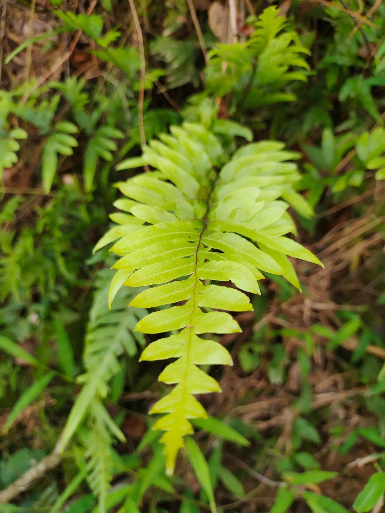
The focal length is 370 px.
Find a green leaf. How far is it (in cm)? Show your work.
Position in the image: (35, 40)
Endpoints: (4, 61), (70, 26)
Apparent span = sqrt((70 - 4)^2 + (61 - 26)^2) = 75 px
True span ≈ 8.0 cm
Depth = focal length * true span / apparent span = 370 * 8.0 / 75 = 39.5 cm
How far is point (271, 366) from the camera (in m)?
0.555
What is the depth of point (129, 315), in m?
0.436
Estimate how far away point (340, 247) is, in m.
0.561
